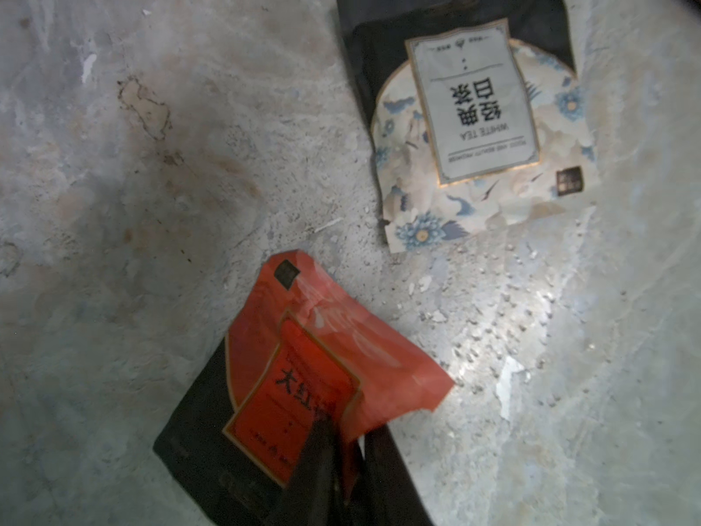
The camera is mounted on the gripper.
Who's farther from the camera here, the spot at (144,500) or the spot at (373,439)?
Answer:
The spot at (144,500)
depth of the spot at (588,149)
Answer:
0.105 m
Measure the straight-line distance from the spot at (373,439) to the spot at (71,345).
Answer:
0.128 m
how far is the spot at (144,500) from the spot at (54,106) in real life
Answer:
0.155 m
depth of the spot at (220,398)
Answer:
0.109 m
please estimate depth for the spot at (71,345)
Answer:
0.120 m
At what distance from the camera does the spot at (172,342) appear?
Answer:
0.117 m
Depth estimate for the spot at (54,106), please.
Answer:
0.121 m
